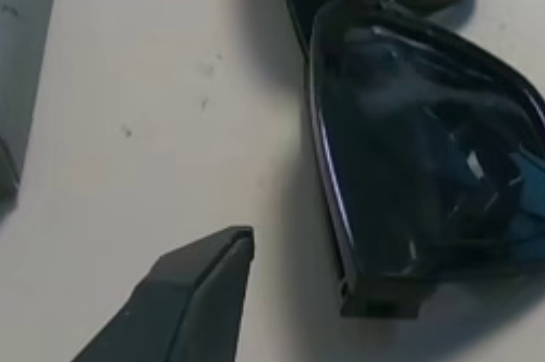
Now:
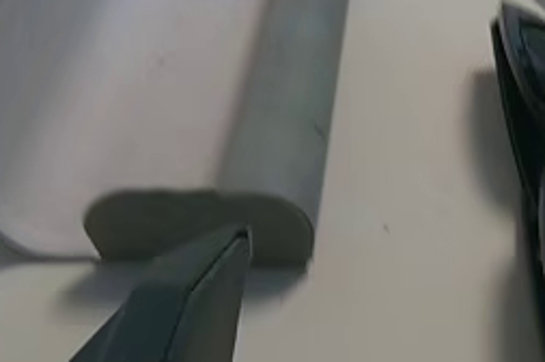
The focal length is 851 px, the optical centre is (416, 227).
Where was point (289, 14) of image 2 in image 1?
out of view
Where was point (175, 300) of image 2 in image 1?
on the gripper
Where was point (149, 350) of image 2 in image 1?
on the gripper
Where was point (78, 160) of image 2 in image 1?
out of view
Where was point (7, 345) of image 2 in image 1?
out of view
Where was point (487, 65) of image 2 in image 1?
out of view
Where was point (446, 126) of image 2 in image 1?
out of view
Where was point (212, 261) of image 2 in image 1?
on the gripper
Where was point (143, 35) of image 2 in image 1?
out of view
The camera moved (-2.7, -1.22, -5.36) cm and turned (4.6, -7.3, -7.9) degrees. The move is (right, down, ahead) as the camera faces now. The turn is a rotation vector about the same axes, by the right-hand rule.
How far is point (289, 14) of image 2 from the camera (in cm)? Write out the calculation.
Match in image 1: out of view, so can't triangulate
Depth by eye ≈ 26.5 cm
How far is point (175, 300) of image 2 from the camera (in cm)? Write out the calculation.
Match in image 1: it moves with the camera, so can't triangulate
Depth by eye ≈ 10.0 cm
